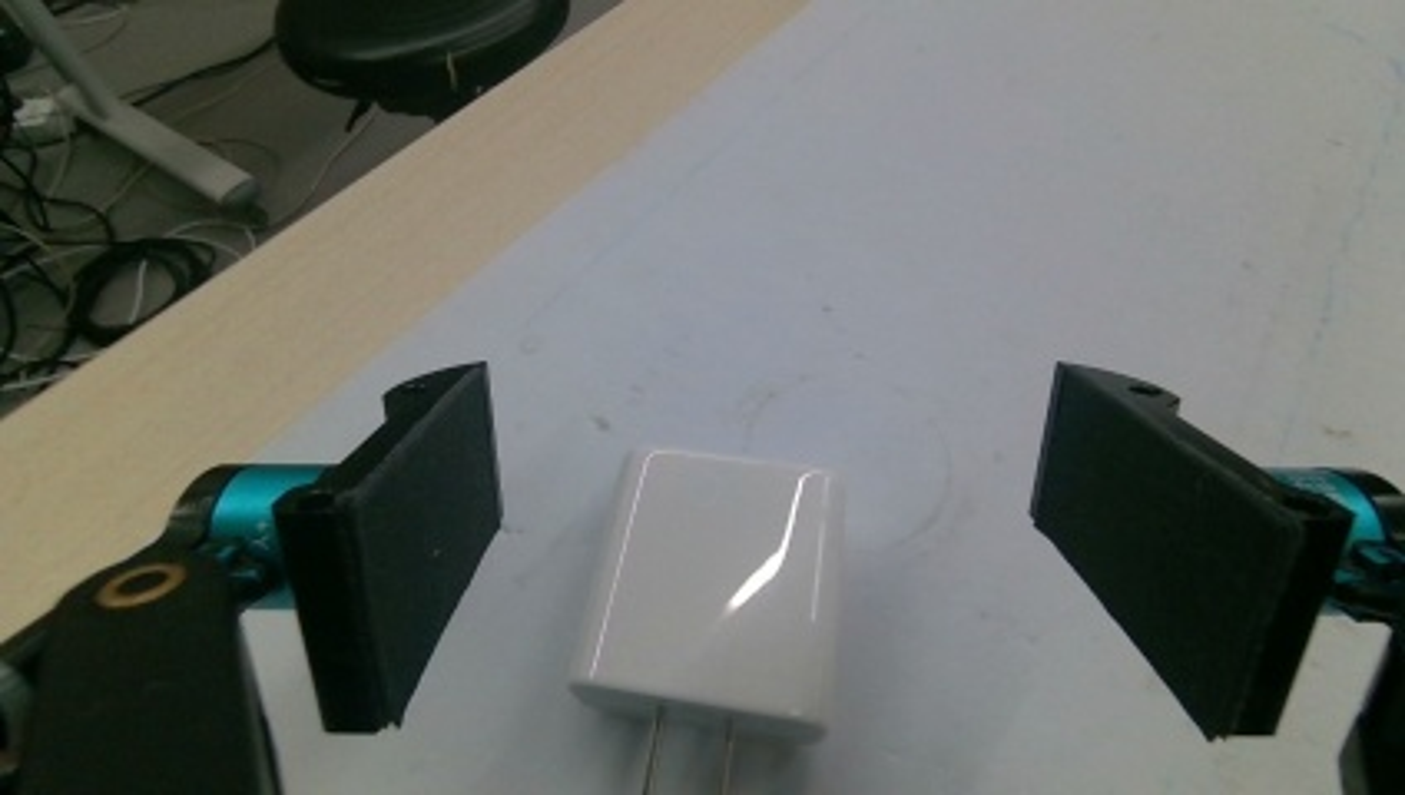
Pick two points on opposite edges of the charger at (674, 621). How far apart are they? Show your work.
Real span ≈ 4.4 cm
Edges: (587, 616), (832, 630)
Span in the image = √((832 − 587)² + (630 − 616)²) = 245 px
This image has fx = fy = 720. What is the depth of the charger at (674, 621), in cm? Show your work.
Distance from the camera = focal length × real span ÷ span in the image = 720 × 4.4 ÷ 245 = 12.9 cm
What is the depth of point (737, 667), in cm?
12.3
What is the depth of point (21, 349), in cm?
102.5
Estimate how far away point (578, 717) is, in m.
0.14
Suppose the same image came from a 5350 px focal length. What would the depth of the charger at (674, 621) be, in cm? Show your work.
Distance from the camera = focal length × real span ÷ span in the image = 5350 × 4.4 ÷ 245 = 96.1 cm
